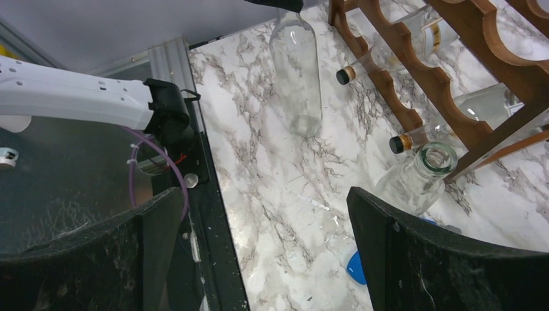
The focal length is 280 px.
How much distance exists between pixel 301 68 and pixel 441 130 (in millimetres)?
249

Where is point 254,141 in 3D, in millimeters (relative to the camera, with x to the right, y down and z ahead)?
(-43, -31, 548)

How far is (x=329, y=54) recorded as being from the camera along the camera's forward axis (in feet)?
1.985

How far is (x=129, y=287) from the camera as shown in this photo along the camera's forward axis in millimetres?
93

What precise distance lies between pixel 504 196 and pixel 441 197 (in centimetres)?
9.5

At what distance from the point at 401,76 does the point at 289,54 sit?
0.298 m

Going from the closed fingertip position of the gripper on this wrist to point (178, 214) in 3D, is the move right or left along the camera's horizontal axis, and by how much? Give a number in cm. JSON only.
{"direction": "left", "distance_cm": 4.4}

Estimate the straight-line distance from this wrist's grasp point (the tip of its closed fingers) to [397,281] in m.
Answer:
0.077

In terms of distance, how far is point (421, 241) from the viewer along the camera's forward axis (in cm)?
7.6

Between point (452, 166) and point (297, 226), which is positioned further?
point (297, 226)

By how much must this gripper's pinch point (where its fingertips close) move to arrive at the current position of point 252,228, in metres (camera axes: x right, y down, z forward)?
(-0.036, 0.103, 0.334)

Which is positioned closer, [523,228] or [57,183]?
[523,228]

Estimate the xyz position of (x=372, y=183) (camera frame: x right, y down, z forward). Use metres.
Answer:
(0.167, 0.045, 0.485)

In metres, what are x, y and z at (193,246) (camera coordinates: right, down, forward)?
(-0.143, 0.153, 0.482)

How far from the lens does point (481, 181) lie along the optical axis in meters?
0.461

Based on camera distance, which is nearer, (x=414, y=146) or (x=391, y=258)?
(x=391, y=258)

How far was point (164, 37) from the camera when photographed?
2.209 feet

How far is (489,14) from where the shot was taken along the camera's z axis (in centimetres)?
27.2

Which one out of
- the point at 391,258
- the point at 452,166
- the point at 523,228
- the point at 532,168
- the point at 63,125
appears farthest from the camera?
the point at 63,125

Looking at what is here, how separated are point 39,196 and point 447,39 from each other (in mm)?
857

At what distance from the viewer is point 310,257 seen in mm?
452

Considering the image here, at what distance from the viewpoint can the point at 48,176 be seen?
583 mm

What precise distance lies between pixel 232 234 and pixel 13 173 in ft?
1.669

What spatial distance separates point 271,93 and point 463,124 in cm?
35.0

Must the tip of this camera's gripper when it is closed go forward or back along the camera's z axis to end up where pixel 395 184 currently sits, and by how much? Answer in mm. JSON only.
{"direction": "forward", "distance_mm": 141}

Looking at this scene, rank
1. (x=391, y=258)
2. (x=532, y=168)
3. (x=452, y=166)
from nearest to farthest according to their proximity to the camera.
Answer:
(x=391, y=258) → (x=452, y=166) → (x=532, y=168)

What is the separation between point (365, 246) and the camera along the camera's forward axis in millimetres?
121
